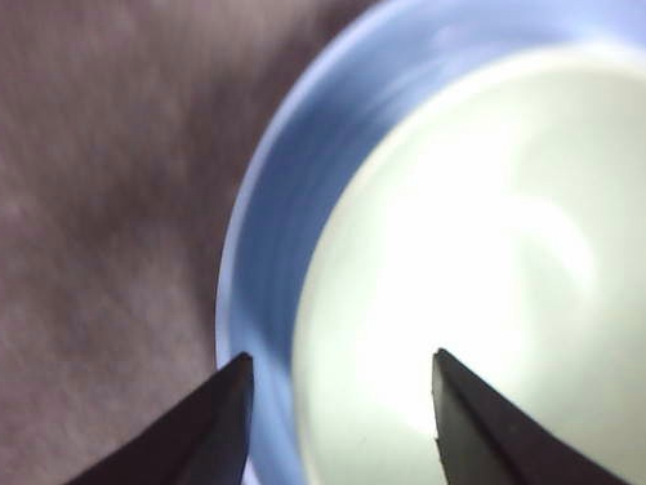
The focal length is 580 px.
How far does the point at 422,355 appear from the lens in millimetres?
179

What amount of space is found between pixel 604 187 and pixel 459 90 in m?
0.066

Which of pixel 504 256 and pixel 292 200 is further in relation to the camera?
pixel 504 256

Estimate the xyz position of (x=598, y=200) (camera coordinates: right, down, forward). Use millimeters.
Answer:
(87, -13, 181)

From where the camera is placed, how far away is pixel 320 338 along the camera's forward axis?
0.155 m

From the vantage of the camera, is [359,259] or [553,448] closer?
[553,448]

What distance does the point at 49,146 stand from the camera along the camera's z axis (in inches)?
6.40

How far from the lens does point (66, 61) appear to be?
0.163m

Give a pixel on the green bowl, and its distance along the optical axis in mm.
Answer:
[529,293], 189 mm

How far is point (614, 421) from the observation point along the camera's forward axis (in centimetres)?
17.6

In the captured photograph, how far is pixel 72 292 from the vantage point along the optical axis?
16.4 cm

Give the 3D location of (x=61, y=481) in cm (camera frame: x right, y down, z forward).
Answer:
(-7.1, 6.5, 16.4)

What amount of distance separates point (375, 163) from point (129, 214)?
0.071m

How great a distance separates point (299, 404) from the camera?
0.143m

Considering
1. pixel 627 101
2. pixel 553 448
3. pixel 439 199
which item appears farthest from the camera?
pixel 439 199

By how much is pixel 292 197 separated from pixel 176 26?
0.197 feet

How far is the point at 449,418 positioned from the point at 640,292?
0.367 ft

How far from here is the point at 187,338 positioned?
0.171m
